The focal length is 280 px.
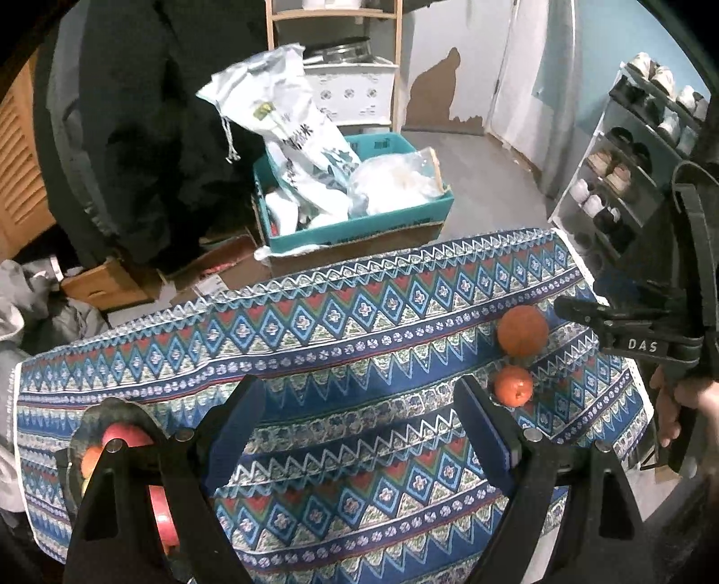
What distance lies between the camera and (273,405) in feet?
0.853

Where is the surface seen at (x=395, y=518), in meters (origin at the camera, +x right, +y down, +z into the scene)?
(0.037, 0.214, 0.211)

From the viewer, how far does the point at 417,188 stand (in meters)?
0.487

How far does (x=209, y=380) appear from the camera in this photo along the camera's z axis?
0.831ft

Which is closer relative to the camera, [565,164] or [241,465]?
[241,465]

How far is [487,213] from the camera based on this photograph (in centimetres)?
102.4

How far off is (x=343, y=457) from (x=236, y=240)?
63.7cm

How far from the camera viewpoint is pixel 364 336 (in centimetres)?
31.6

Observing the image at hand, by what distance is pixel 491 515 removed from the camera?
200 mm

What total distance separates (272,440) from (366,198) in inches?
16.20

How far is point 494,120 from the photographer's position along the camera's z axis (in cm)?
133.6

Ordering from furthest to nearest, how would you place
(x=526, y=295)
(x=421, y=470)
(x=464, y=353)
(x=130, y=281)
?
(x=130, y=281) > (x=526, y=295) > (x=464, y=353) > (x=421, y=470)

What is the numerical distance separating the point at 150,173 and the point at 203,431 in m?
0.495

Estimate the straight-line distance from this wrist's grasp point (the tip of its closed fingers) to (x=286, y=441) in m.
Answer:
0.166

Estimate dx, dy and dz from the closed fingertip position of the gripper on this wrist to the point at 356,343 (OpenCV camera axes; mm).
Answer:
(-2, 12, 181)

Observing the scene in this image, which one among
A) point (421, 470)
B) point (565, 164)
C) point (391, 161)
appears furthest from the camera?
point (565, 164)

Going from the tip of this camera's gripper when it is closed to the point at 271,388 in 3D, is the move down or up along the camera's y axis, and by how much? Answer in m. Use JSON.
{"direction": "down", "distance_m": 0.054}

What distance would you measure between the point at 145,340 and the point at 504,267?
0.519 meters

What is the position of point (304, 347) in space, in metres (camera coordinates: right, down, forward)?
(-0.059, 0.049, 0.301)

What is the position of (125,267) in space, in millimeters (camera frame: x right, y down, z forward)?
(-655, -101, 569)

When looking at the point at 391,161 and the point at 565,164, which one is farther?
the point at 565,164

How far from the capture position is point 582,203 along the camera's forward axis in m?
0.804

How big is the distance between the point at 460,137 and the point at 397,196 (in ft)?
4.523

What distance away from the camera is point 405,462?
0.812ft

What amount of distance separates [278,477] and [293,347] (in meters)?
0.143

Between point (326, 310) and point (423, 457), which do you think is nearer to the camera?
point (423, 457)

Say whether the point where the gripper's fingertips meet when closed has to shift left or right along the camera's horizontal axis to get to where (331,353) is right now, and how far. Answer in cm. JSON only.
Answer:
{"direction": "left", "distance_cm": 2.9}
